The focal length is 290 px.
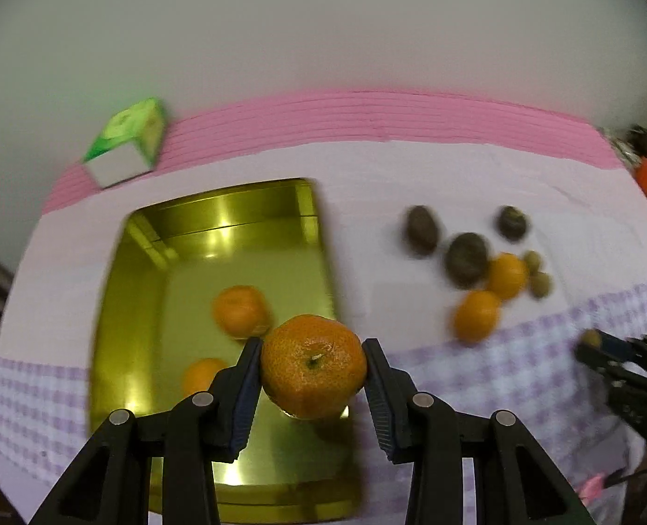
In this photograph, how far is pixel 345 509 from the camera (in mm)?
135

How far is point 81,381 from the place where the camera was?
0.568 ft

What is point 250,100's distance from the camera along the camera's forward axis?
38.8cm

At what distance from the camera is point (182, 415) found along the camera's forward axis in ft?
0.21

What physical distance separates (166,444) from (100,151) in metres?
0.38

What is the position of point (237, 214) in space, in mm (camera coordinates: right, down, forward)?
(-76, -43, 245)

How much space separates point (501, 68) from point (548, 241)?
34.8 cm

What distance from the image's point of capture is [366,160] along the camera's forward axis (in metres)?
0.30

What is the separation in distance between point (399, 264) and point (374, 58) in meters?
0.34

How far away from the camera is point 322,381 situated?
9.1 cm

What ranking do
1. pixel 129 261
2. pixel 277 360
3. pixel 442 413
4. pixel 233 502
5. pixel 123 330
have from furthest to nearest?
pixel 129 261, pixel 123 330, pixel 233 502, pixel 277 360, pixel 442 413

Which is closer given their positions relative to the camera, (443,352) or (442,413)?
(442,413)

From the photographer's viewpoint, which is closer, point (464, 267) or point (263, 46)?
point (464, 267)

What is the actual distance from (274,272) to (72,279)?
0.803 ft

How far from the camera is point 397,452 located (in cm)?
6.2

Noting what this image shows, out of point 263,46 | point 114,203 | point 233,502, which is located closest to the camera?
point 233,502

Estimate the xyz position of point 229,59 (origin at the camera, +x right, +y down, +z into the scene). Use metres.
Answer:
(-0.132, -0.298, 0.324)

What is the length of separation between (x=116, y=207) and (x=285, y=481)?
0.35m

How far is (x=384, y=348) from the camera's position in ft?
0.64

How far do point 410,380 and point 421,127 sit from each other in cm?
35.7

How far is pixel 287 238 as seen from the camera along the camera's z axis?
249 millimetres

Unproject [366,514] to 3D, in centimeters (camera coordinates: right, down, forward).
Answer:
(3.1, 16.6, 13.3)

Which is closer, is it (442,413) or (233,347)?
(442,413)
